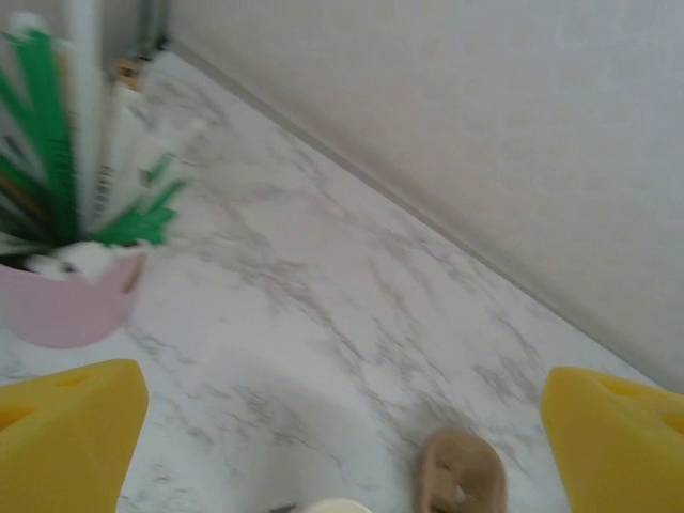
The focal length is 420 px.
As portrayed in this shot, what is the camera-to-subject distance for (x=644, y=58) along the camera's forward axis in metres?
0.389

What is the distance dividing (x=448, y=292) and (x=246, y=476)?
0.346m

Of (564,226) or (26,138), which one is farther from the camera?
(564,226)

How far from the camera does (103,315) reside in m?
0.320

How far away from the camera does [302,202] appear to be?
53.5 centimetres

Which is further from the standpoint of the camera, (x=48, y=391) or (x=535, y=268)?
(x=535, y=268)

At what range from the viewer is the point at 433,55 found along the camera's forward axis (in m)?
0.459

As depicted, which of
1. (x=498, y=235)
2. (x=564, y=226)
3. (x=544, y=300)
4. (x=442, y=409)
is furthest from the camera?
(x=544, y=300)

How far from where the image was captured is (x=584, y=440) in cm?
8.0

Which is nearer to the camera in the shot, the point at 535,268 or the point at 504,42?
the point at 504,42

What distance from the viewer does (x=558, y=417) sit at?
88 millimetres

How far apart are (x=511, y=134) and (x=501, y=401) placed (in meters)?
0.337

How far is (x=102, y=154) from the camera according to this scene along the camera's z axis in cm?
25.8

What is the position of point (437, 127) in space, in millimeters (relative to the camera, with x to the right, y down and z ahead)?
(122, -160, 526)

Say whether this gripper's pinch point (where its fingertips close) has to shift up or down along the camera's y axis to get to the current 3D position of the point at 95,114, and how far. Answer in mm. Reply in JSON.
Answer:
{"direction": "up", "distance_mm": 111}

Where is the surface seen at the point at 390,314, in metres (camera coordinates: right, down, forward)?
(0.062, 0.074, 0.521)

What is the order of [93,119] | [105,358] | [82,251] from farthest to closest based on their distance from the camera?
[105,358], [93,119], [82,251]

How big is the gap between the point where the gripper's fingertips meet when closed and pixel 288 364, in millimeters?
354

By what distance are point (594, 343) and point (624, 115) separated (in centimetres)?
40.1

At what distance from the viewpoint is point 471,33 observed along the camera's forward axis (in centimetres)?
42.9

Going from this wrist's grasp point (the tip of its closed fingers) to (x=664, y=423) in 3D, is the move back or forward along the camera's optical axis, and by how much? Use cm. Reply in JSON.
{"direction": "back", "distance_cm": 2.7}

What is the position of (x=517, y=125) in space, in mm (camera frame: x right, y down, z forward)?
(206, -150, 484)

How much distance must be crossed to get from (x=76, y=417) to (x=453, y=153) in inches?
21.09

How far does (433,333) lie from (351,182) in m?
0.234

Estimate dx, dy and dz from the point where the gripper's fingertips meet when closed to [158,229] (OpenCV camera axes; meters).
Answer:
(-0.095, -0.043, 0.119)

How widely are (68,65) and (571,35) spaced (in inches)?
16.58

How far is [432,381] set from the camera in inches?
19.93
